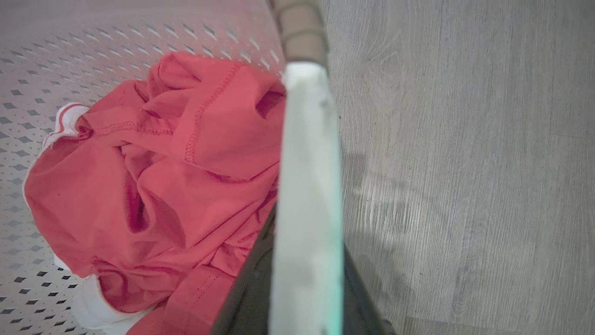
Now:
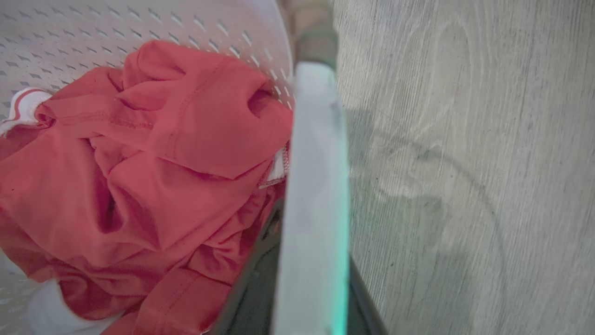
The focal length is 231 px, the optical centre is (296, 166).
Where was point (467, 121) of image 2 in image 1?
[409, 40]
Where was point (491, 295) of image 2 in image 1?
[434, 135]
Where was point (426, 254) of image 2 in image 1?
[393, 113]
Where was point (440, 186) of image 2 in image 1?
[398, 75]
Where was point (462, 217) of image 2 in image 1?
[412, 91]
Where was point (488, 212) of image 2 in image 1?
[426, 87]
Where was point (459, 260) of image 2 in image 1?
[413, 115]
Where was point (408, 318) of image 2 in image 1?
[387, 152]
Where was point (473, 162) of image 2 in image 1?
[415, 61]
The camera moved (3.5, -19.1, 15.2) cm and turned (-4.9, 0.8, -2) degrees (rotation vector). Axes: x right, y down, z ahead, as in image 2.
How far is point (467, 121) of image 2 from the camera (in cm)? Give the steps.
In image 1: (409, 40)
Lens distortion: small
Corrected for the turn = (409, 40) rotated by (4.9, -0.8, 2) degrees = (416, 18)
Disparity in y = 18 - 121 = -103 px
Pixels from centre = 18 - 166 = -148 px
Depth = (focal length * move down - pixels from centre * move ahead) / disparity = (231 * (-19.1) - (-148) * 15.2) / (-103) = (-4412.1 - (-2249.6)) / (-103) = -2162.5 / (-103) = 21.0 cm
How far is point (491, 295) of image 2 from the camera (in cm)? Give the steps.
In image 1: (434, 135)
Lens distortion: too large to triangulate
Estimated depth: about 20.4 cm
